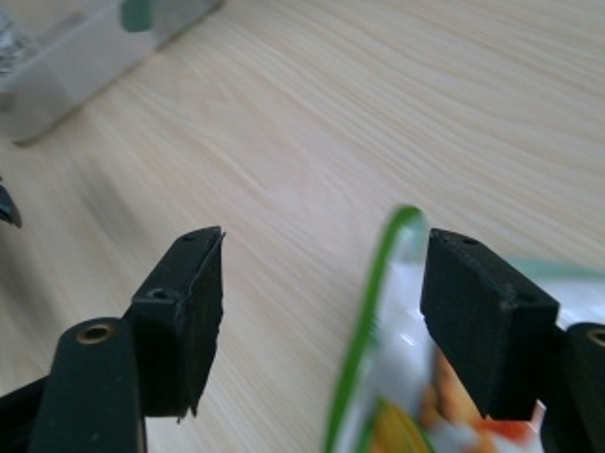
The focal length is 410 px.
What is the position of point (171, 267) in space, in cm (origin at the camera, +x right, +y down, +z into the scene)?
(-2.5, 0.8, 7.8)

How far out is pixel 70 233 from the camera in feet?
0.813

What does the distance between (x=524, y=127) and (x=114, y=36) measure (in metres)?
0.278

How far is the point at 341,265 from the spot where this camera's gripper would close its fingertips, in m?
0.098

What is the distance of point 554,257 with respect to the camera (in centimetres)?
19.3

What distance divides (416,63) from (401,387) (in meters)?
0.218

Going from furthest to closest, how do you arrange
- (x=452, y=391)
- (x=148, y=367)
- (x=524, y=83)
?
1. (x=524, y=83)
2. (x=452, y=391)
3. (x=148, y=367)

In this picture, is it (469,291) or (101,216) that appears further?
(101,216)

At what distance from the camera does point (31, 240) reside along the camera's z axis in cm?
25.0

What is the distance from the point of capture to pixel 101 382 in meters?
0.054

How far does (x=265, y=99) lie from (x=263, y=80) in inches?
0.77

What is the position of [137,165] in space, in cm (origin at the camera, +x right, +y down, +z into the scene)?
(-11.0, -4.1, 26.8)

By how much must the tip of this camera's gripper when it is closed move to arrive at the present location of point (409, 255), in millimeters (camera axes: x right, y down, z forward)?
(40, 5, 57)

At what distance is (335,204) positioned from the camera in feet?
0.744

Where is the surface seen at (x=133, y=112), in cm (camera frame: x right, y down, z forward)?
(-12.5, -8.4, 29.6)

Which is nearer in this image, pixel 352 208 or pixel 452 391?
pixel 452 391

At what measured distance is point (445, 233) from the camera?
0.098 m

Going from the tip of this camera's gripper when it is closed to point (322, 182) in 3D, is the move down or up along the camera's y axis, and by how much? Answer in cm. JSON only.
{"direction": "up", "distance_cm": 3.2}

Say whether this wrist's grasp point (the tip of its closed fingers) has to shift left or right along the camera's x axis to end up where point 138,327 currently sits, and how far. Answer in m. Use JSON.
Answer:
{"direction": "left", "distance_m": 0.030}

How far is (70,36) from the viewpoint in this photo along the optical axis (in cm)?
26.5

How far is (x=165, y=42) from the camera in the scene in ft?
1.074

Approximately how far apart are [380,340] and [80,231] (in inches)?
7.78

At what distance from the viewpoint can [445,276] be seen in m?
0.092

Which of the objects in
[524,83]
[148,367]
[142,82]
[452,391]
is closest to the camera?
[148,367]

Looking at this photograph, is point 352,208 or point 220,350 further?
point 352,208

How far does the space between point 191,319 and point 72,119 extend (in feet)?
0.972

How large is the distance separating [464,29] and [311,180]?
0.513ft
